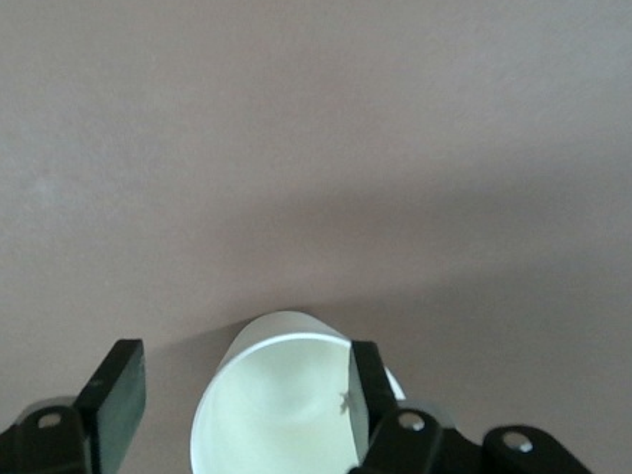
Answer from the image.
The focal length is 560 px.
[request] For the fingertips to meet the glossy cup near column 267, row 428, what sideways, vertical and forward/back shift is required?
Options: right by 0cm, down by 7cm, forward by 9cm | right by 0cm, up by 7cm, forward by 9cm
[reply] right by 0cm, down by 7cm, forward by 9cm
